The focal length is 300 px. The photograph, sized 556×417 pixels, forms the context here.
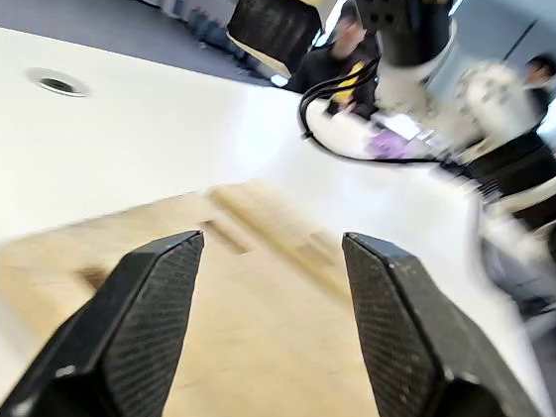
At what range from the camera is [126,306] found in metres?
0.057

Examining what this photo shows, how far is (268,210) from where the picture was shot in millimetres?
296

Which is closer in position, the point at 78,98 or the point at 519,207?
the point at 519,207

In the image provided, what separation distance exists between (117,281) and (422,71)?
0.262 meters

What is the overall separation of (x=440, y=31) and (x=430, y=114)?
0.231 feet

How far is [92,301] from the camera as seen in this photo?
0.060 meters

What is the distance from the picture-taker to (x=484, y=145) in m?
0.260

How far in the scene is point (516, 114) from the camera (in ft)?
0.791

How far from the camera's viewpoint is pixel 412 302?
0.060 metres

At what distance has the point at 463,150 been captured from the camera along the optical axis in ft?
0.889

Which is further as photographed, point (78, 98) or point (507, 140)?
point (78, 98)

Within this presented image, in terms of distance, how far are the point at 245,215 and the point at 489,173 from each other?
218mm

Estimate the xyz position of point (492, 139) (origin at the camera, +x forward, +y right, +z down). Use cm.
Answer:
(25.3, 17.7, -5.7)

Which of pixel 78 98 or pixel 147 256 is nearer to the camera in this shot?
pixel 147 256

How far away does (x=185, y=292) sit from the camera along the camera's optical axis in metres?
0.086

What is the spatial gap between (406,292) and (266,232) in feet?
0.684

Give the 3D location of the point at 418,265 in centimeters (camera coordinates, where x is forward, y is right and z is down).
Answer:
(6.7, 3.2, 1.3)
